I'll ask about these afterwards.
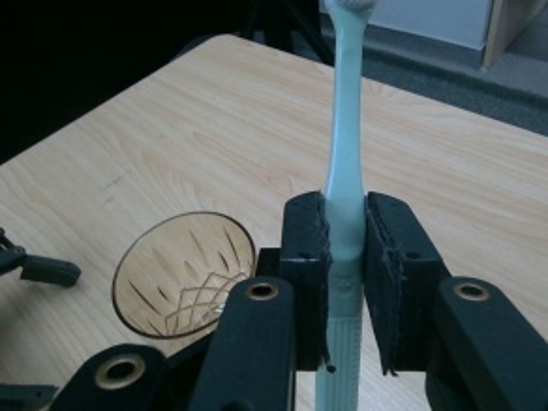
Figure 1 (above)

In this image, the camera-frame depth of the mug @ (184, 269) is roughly 26.7 cm.
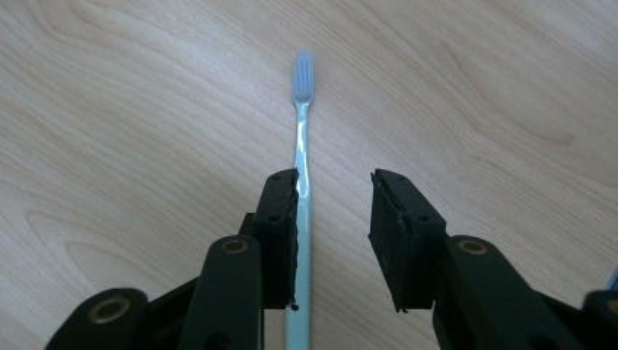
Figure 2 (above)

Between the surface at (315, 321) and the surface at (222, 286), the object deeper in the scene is the surface at (315, 321).
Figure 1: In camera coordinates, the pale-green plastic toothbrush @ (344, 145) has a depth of 9.8 cm.
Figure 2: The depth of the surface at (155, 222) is 17.9 cm.
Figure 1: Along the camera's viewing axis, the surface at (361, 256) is 9.9 cm out.
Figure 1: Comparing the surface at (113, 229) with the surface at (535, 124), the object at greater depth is the surface at (535, 124).
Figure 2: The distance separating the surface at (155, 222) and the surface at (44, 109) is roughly 9.2 cm.
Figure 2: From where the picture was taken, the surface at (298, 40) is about 19.0 cm away.
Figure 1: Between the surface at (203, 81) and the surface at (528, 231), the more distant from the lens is the surface at (203, 81).
